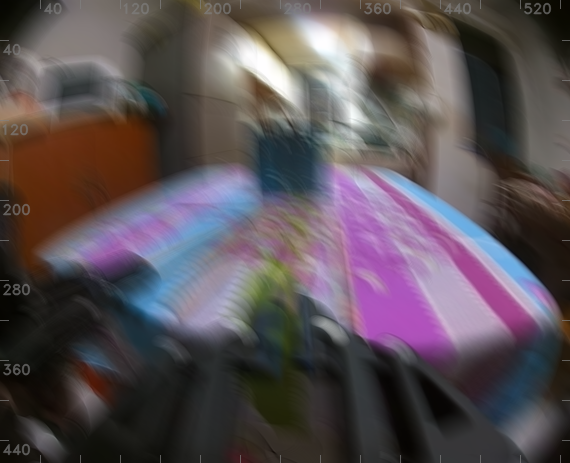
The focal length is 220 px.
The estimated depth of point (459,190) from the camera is 128.4cm.
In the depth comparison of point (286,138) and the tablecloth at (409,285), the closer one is the tablecloth at (409,285).
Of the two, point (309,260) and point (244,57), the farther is point (244,57).
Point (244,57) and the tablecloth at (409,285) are 169.4cm apart.
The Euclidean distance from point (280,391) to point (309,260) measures 12.1cm.
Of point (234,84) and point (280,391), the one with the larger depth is point (234,84).
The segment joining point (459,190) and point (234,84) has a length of 179.9cm.
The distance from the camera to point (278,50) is 227.1cm.
